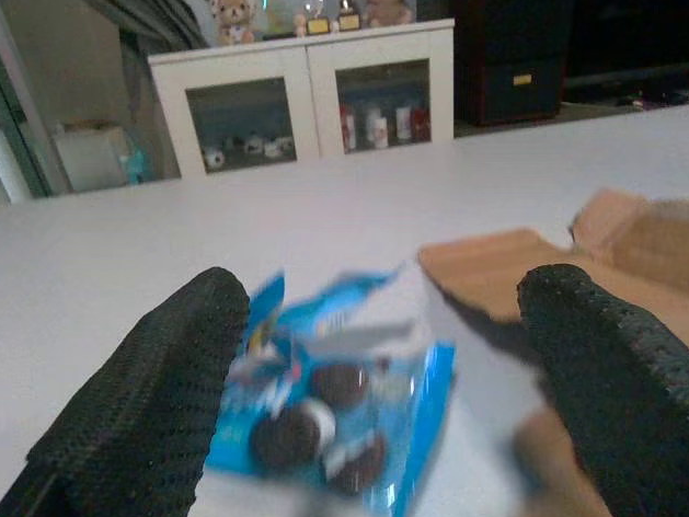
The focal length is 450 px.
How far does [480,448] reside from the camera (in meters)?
0.179

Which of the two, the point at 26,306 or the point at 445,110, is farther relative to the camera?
the point at 445,110

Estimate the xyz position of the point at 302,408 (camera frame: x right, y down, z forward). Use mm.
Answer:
(-18, 64, 189)

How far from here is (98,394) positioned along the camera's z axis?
0.061 metres

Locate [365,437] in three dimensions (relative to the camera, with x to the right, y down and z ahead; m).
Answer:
(0.008, 0.069, 0.172)

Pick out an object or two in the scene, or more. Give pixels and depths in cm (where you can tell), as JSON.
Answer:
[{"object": "white glass-door cabinet", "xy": [312, 101]}, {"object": "blue cookie wrapper", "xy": [334, 398], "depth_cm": 19.4}]

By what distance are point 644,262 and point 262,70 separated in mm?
966

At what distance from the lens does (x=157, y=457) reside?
6.3cm

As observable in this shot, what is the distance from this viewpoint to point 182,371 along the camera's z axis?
70 millimetres

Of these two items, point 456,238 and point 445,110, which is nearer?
point 456,238

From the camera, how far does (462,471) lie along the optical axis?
17.1 centimetres

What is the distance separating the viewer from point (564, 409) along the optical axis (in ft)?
0.275

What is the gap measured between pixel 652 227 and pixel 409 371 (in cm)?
17.0

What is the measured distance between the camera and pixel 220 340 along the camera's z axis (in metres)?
0.088

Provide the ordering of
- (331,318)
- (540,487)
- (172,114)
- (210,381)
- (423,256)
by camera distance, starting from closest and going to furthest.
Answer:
(210,381), (540,487), (331,318), (423,256), (172,114)

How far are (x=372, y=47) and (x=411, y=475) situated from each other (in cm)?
105.4

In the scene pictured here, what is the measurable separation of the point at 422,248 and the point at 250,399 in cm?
18.6

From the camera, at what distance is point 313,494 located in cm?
16.9
